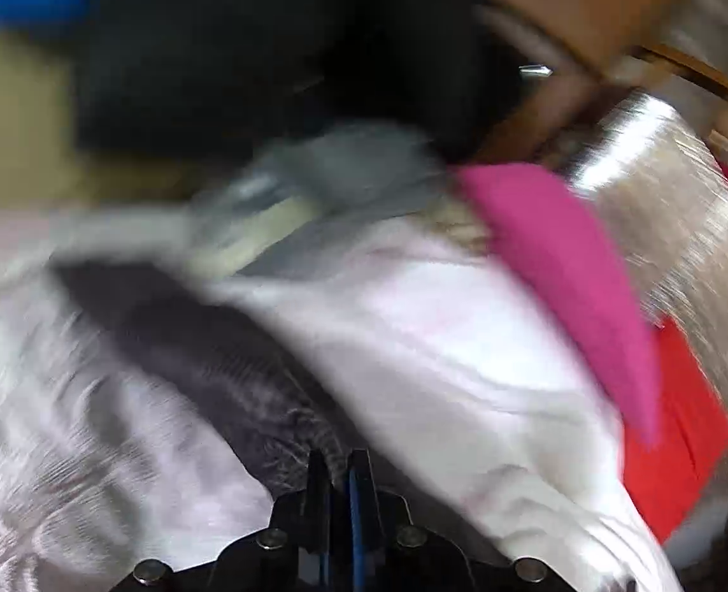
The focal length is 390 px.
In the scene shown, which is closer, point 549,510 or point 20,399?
point 20,399

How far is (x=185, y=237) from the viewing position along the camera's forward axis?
0.263m

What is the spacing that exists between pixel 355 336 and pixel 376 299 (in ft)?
0.249

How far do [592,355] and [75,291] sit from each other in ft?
1.663

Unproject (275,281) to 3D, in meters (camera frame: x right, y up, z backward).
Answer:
(-0.065, 0.012, -0.287)

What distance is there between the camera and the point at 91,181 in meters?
0.211

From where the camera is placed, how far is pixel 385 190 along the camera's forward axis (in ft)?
1.035

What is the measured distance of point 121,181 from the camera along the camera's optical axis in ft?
0.765

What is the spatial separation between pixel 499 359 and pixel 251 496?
0.307 m

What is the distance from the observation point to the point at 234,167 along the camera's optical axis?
0.904 ft

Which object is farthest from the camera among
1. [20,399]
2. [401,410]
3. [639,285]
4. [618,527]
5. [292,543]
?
[639,285]

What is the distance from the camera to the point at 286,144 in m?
0.265

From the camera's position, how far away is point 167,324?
0.170m

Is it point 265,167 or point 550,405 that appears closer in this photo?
point 265,167

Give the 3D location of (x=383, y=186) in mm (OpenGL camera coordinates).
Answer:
(16, 89, -308)

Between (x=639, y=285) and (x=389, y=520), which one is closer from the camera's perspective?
(x=389, y=520)

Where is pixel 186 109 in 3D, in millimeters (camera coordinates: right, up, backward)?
(-92, 105, -179)

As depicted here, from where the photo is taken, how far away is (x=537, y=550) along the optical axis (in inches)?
9.64

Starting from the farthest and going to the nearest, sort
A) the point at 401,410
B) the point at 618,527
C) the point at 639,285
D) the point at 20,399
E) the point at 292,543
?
the point at 639,285
the point at 618,527
the point at 401,410
the point at 20,399
the point at 292,543

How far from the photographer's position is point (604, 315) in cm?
38.0

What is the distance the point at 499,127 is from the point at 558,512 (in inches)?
24.05

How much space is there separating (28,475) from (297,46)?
0.811ft

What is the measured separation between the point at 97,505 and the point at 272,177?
241 millimetres
